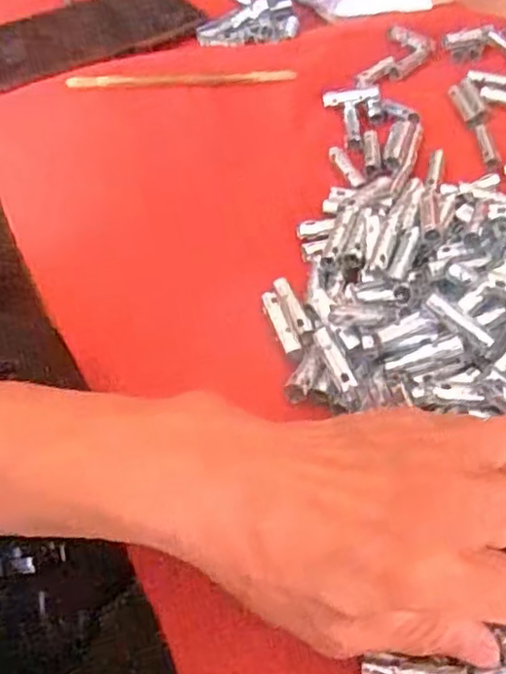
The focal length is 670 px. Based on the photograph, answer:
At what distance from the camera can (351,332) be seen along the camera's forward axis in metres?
0.330

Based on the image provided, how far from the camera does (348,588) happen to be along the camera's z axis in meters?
0.201

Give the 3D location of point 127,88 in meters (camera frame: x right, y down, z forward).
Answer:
(-0.074, -0.158, 0.463)

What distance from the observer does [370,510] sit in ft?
0.676

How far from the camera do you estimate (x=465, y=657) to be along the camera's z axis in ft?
0.752

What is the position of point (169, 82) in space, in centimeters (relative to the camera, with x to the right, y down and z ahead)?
(-4.9, -16.8, 47.1)

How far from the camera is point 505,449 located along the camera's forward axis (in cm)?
22.6

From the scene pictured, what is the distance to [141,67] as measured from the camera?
0.476 m

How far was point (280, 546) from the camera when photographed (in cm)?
20.7

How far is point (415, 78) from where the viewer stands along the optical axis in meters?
0.505

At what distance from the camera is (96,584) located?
46.2 cm
